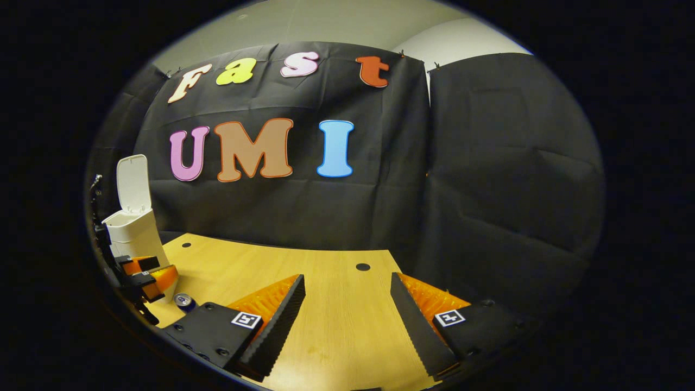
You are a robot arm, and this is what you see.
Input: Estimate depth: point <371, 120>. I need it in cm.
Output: 73.4
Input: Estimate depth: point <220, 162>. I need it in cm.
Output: 68.5
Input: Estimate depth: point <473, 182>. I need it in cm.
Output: 57.1
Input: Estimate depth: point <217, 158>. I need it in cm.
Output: 67.6
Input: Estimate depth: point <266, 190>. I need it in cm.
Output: 75.0
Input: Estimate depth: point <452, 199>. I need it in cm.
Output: 68.1
